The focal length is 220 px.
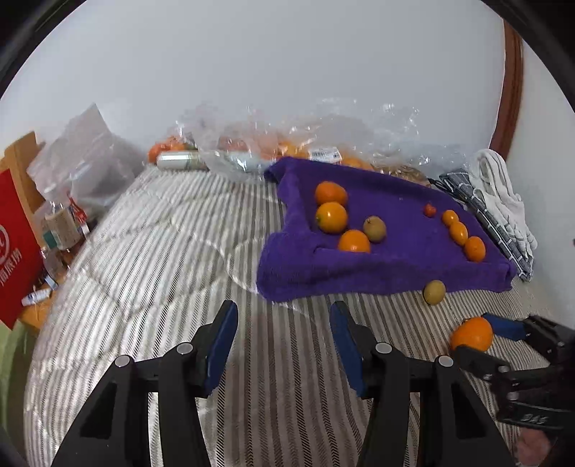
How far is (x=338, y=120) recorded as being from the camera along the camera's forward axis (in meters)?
0.376

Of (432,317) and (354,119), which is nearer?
(432,317)

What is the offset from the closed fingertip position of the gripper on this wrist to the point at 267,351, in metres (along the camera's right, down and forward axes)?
(-0.011, 0.034, 0.005)

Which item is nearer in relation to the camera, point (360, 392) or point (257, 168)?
point (360, 392)

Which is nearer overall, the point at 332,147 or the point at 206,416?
the point at 206,416

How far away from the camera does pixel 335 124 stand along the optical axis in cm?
37.4

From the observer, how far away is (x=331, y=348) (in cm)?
14.3

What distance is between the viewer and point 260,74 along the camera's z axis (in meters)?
0.338

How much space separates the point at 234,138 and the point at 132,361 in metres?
0.332

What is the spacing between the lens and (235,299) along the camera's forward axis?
0.164m

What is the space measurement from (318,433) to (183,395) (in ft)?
0.310

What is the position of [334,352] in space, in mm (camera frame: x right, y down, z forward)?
(36, 74, 141)

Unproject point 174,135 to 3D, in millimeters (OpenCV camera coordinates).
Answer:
(-187, -192, 306)

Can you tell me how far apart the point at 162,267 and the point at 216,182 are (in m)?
0.169

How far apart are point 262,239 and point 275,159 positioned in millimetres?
159

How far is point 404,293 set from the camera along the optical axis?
19.0cm

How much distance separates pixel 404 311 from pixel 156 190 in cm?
33.3

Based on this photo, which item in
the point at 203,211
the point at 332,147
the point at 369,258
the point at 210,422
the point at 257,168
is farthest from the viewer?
the point at 332,147

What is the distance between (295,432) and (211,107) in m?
0.426

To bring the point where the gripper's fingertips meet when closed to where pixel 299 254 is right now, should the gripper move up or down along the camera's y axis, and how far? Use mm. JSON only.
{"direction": "up", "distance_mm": 31}

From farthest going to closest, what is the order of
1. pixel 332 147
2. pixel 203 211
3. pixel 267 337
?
pixel 332 147
pixel 203 211
pixel 267 337

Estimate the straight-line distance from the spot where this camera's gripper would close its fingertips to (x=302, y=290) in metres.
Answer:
0.038

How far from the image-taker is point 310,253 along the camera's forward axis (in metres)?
0.154

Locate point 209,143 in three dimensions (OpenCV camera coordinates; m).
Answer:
(-0.117, -0.164, 0.302)

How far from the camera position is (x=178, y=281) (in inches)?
6.53

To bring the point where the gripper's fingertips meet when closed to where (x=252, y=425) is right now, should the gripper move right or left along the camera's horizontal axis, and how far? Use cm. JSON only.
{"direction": "left", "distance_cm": 1.8}

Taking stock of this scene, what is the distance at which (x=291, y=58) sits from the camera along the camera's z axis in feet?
1.048
